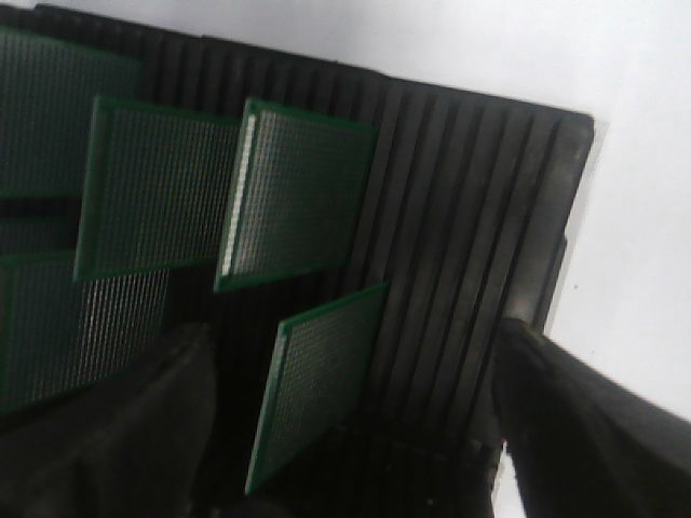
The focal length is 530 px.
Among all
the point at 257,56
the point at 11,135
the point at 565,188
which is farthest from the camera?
the point at 257,56

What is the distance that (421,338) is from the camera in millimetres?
233

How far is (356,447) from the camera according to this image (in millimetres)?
228

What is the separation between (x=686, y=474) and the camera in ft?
0.198

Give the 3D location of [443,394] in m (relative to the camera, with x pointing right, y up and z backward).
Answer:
(0.042, -0.070, -0.233)

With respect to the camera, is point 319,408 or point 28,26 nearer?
point 319,408

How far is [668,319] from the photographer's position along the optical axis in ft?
0.759

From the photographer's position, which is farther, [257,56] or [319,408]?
[257,56]

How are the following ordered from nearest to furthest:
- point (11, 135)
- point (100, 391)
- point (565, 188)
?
point (100, 391) → point (11, 135) → point (565, 188)

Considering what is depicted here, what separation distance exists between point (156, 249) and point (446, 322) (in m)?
0.123

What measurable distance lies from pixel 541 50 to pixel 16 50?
0.666 feet

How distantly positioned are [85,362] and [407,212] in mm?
141

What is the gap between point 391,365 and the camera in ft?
0.777

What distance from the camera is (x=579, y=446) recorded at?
7.8 cm

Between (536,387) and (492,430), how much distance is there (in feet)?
0.502

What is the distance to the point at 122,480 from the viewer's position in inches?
2.98

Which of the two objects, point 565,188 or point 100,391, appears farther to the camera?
point 565,188

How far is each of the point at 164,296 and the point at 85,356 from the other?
4.1 centimetres

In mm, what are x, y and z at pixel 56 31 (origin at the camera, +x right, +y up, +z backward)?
(-130, 91, -239)

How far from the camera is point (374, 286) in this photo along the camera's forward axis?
0.220 m

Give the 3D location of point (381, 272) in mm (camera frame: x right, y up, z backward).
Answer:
(15, -16, -228)

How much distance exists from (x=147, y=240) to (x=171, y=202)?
0.016 meters

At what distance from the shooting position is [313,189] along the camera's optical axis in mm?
192
